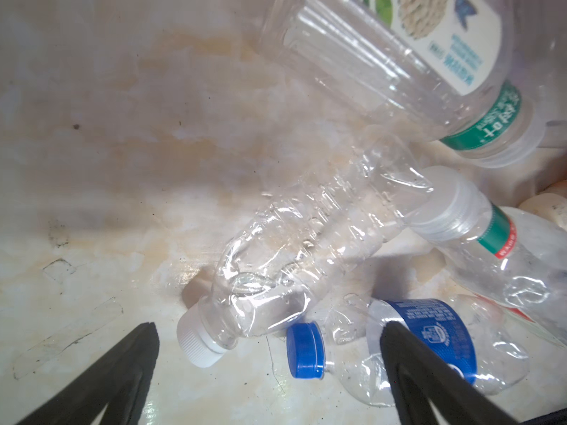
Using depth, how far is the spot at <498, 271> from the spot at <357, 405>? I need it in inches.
6.4 inches

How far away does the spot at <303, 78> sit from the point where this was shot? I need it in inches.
5.5 inches

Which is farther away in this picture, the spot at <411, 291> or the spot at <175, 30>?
the spot at <411, 291>

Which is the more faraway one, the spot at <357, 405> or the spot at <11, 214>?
the spot at <357, 405>

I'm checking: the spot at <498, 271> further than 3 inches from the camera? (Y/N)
Y

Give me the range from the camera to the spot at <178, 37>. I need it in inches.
4.5 inches

